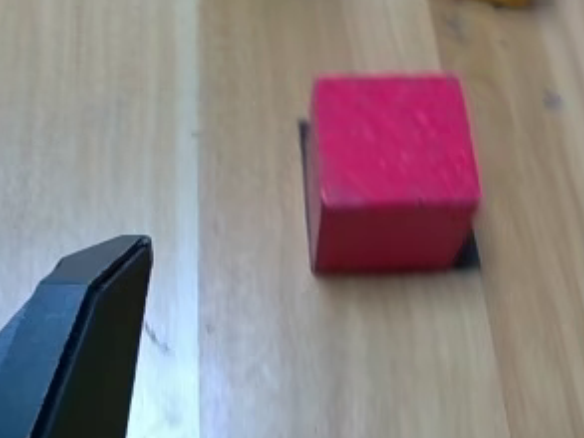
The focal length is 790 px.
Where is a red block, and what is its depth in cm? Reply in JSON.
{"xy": [391, 170], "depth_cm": 19.6}
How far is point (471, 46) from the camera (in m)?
0.27
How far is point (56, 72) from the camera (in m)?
0.25
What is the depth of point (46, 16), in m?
0.26
